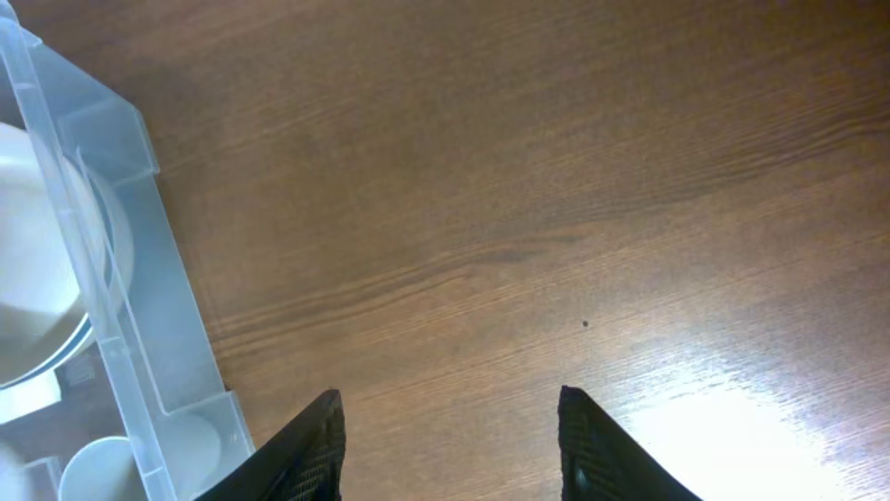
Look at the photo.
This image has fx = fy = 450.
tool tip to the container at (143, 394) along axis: 5 inches
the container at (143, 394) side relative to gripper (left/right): Left
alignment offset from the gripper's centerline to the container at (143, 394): Left 7 inches; down 5 inches
